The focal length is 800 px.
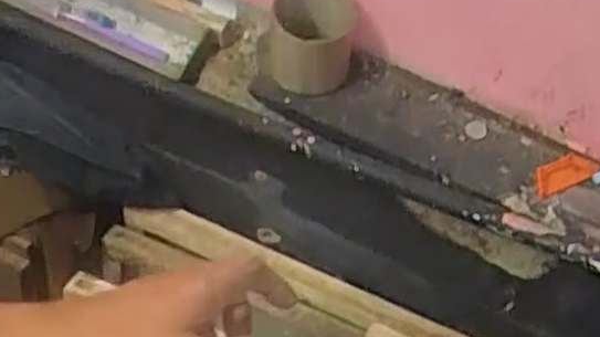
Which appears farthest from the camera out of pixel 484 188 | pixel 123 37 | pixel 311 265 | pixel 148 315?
pixel 311 265

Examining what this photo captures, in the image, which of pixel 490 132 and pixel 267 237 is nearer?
pixel 490 132

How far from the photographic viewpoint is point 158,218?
112.8cm

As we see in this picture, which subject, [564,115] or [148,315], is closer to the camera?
[148,315]

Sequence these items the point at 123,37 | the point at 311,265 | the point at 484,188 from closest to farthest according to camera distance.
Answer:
the point at 484,188
the point at 123,37
the point at 311,265

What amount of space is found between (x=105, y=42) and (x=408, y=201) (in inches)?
16.16

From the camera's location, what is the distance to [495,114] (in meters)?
0.86

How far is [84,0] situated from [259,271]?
669 millimetres

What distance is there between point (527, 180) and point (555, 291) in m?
0.15

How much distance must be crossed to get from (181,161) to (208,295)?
0.66 metres

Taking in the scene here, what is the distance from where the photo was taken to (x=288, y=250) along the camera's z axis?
107.0cm

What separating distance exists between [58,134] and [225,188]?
0.23 meters

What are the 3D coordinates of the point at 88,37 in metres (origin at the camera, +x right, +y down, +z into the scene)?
(-0.257, -0.160, 0.974)

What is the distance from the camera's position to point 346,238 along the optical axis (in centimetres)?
103.2

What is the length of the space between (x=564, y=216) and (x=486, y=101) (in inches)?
5.96

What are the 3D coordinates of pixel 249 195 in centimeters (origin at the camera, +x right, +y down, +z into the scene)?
(-6.7, 3.5, 105.7)

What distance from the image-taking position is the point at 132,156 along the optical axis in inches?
42.55

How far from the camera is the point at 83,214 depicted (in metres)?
1.08

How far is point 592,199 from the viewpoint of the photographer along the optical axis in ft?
2.64

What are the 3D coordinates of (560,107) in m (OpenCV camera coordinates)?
(0.270, -0.063, 0.825)

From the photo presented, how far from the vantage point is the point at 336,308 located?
42.11 inches

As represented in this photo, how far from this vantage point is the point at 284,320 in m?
1.06

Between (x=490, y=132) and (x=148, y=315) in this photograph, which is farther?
(x=490, y=132)
